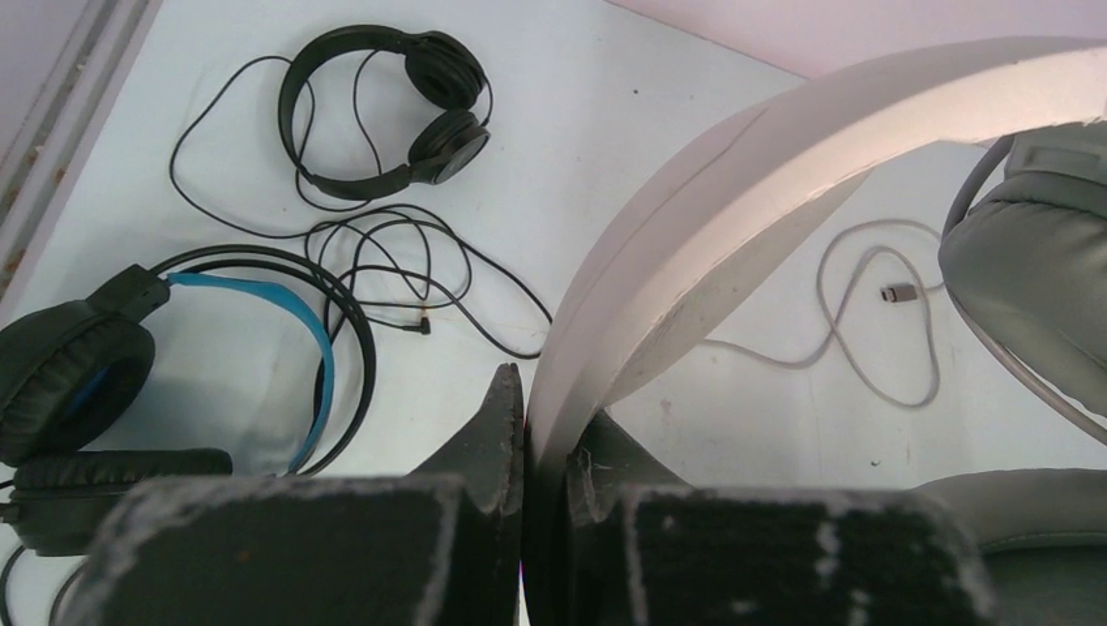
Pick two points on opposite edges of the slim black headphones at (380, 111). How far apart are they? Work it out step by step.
Physical size ≈ 16.0 cm
Opposite edges: (278, 116), (472, 107)
Apparent size = sqrt((472 - 278)^2 + (116 - 107)^2) = 194 px
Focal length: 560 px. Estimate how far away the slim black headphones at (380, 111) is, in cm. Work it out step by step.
Depth = focal length * physical size / apparent size = 560 * 16.0 / 194 = 46.2 cm
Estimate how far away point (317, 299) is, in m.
0.442
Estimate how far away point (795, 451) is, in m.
0.540
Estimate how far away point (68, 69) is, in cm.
45.6
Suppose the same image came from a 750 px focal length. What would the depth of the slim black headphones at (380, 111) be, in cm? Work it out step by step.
Depth = focal length * physical size / apparent size = 750 * 16.0 / 194 = 61.9 cm
